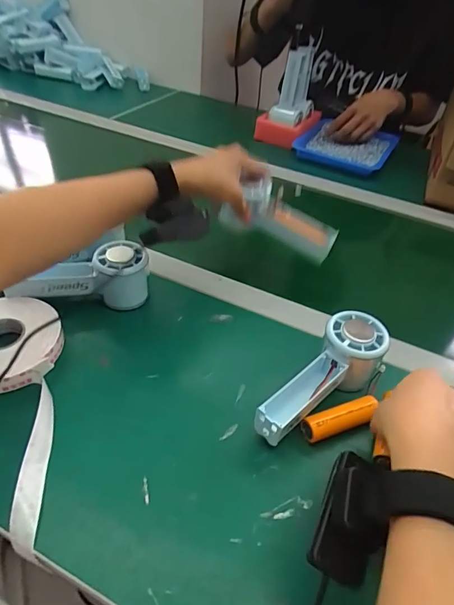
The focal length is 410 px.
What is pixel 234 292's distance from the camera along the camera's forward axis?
51.1 centimetres

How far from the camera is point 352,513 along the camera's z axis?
0.768 ft

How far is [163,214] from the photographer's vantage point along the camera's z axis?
0.40 m

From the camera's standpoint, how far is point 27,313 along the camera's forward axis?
427 mm

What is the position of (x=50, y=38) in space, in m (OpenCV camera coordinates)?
(-0.449, -0.671, 1.052)

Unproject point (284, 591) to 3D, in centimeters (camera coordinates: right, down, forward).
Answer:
(3.9, 19.6, 27.9)

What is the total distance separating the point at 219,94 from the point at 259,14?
0.29 m

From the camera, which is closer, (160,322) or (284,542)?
(284,542)

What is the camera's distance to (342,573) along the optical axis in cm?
23.4

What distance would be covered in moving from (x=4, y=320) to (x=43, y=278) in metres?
0.06

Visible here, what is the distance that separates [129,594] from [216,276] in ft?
1.11

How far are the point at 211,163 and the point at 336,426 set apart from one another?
0.30 m

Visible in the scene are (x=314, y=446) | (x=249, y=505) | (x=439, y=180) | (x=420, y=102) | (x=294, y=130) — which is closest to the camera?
(x=249, y=505)

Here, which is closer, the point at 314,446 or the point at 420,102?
the point at 314,446

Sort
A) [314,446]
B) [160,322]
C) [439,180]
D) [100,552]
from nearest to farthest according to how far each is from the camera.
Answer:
[100,552] → [314,446] → [160,322] → [439,180]

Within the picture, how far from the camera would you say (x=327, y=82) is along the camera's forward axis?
1013 mm

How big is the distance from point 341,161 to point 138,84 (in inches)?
25.35

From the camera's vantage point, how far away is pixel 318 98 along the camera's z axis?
105.5 centimetres

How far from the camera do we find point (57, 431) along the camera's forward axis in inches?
14.14

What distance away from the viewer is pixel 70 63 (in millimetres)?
1042

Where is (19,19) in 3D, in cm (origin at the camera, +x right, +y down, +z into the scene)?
(-51.1, -69.7, 101.7)

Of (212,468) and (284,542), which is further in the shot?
(212,468)

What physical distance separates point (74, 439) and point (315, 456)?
0.21 metres
